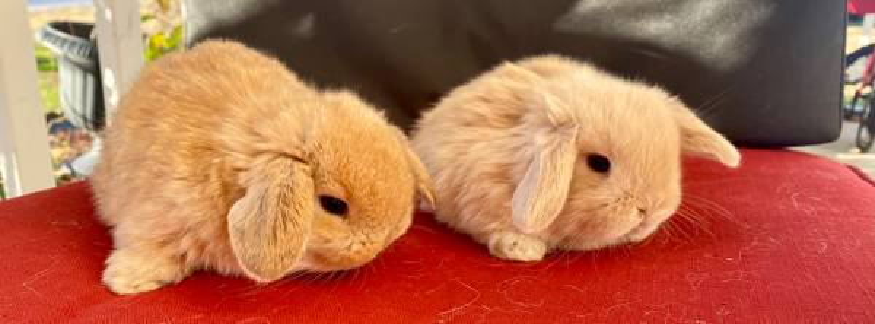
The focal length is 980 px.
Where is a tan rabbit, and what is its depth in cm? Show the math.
Location: (247, 172)
Edge pixels: (95, 172), (428, 178)
Size in pixels = √((428 − 95)² + (178 − 172)²) = 333 px
Real size ≈ 15.0 cm
Depth = focal length × real size / size in pixels = 980 × 15.0 / 333 = 44.1 cm
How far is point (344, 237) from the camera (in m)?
0.43
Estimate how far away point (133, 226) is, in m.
0.45
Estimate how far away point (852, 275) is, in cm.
44.7
